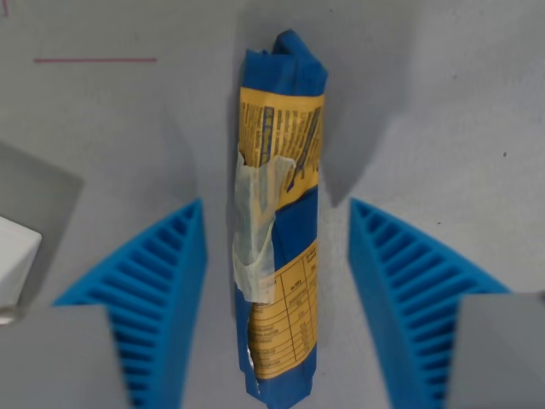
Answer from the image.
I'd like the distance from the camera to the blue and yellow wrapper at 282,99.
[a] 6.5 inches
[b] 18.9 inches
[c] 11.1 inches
a
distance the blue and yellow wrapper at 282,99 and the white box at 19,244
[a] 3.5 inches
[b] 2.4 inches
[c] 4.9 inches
c
